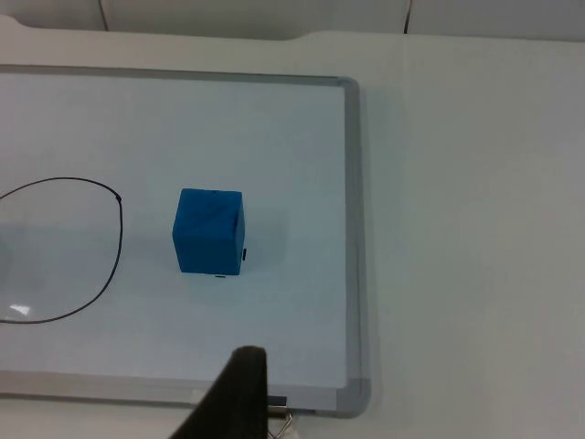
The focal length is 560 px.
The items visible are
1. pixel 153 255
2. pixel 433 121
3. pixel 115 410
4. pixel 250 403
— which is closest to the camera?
pixel 250 403

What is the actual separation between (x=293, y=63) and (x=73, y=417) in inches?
17.98

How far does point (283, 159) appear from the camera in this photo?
1.815ft

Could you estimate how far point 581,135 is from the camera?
584mm

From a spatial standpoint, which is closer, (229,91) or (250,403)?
(250,403)

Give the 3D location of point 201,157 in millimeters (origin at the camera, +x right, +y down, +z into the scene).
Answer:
(-89, -77, 554)

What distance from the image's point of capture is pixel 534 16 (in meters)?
0.686

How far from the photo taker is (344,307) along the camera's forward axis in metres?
0.443

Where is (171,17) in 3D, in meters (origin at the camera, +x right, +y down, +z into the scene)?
(-0.155, -0.282, 0.727)

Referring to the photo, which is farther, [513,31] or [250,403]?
[513,31]

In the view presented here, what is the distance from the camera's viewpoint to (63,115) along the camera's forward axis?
59.3 centimetres

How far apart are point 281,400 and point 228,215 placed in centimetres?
14.5

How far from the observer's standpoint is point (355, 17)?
2.304 ft

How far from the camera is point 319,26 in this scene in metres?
0.716

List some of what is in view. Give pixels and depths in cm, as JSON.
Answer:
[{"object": "blue cube", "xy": [209, 230], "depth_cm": 42.7}, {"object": "white desk", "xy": [475, 229], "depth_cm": 50.0}]

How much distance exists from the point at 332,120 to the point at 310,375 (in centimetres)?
29.5

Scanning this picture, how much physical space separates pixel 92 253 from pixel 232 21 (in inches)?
15.50

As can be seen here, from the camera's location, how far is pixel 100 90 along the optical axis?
24.53 inches
